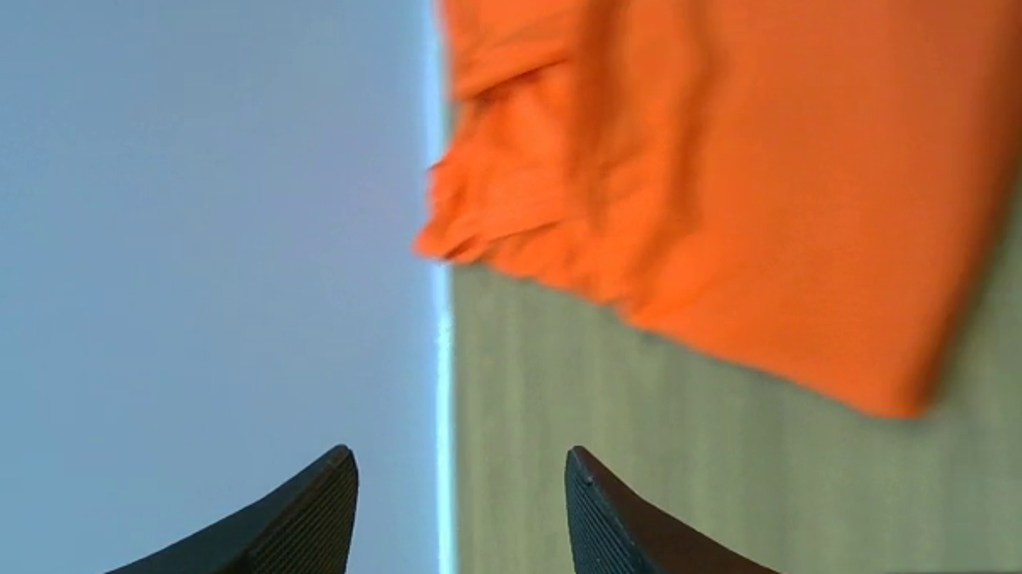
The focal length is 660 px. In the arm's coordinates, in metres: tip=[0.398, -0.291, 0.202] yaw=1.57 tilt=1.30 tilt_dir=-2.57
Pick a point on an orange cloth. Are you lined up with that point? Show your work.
Orange cloth: pixel (757, 157)
Where the gripper would land, going straight down: (922, 444)
Offset right in the image ≈ -0.047 m
Offset up in the image ≈ 0.115 m
Image right, in the arm's axes = (cos(yaw), sin(yaw)) = (cos(1.57), sin(1.57)) = (0.001, 1.000)
Image up, in the arm's axes = (-sin(yaw), cos(yaw)) = (-1.000, 0.001)
Move = offset right * image right + offset up * image up = -0.047 * (0.001, 1.000) + 0.115 * (-1.000, 0.001) = (-0.115, -0.047) m
Goal = tip + move = (0.398, -0.291) + (-0.115, -0.047) = (0.283, -0.338) m
Length of the move = sqrt((-0.115)^2 + (-0.047)^2) = 0.124 m
Lined up (within 0.02 m)? 0.124 >= 0.02, so no
